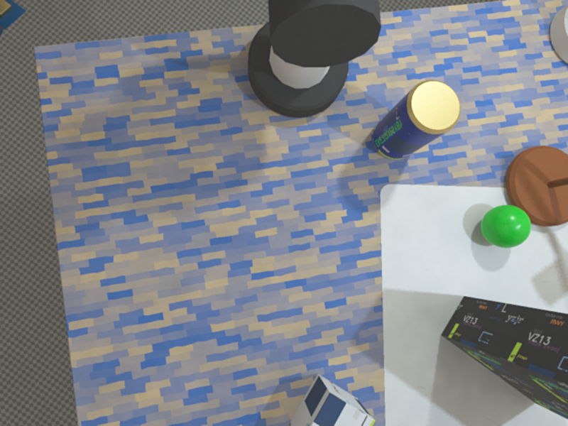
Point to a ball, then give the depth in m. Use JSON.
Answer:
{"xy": [505, 226], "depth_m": 0.495}

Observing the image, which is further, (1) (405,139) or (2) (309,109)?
(2) (309,109)

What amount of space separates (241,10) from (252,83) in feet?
2.768

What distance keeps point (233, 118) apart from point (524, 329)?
438 millimetres

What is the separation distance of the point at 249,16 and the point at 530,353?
47.05 inches

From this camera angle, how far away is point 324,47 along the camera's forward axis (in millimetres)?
377

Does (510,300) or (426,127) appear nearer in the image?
(426,127)

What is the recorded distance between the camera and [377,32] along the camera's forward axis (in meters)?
0.357

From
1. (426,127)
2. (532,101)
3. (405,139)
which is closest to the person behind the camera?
(426,127)

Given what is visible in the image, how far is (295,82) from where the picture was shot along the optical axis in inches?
19.29

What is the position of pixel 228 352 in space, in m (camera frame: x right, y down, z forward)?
(-0.073, 0.183, 0.490)

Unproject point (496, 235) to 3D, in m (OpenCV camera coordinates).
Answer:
(0.288, 0.030, 0.504)

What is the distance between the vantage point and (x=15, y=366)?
1.012 meters

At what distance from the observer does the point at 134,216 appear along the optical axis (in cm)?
49.7

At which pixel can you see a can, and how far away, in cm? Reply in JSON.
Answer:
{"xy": [417, 119], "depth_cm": 42.6}

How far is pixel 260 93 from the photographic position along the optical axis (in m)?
0.508

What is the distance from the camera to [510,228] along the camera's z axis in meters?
0.493

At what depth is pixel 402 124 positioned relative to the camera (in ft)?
1.481

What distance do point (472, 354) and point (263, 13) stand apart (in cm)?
114.7
